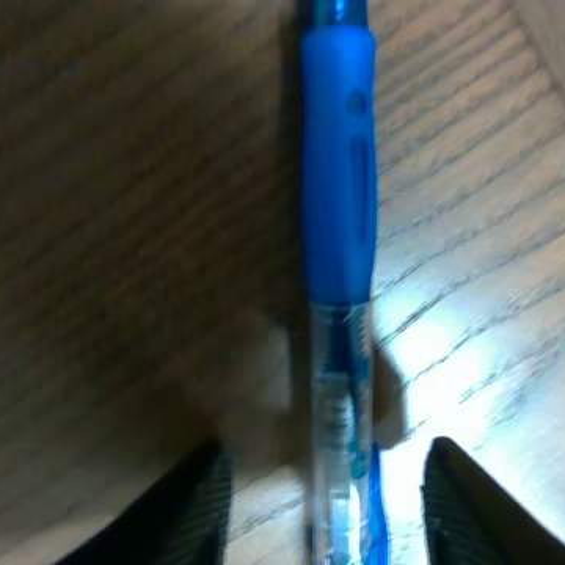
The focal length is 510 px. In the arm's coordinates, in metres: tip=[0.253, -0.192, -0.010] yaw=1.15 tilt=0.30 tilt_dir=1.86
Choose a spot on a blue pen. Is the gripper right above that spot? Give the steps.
Blue pen: at (338, 41)
Going straight down, the gripper lands at: (316, 463)
Offset right in the picture ≈ 0.001 m
Offset up in the picture ≈ 0.072 m
Picture right, in the arm's axes = (cos(yaw), sin(yaw)) = (cos(1.15), sin(1.15)) = (0.408, 0.913)
Picture up, in the arm's axes = (-sin(yaw), cos(yaw)) = (-0.913, 0.408)
Move = offset right × picture right + offset up × picture up = 0.001 × (0.408, 0.913) + 0.072 × (-0.913, 0.408) = (-0.065, 0.030) m
Target = tip + move = (0.253, -0.192) + (-0.065, 0.030) = (0.188, -0.162) m
Distance to move = √((-0.065)² + 0.030²) = 0.072 m
Lined up (within 0.02 m)? 0.072 ≥ 0.02, so no
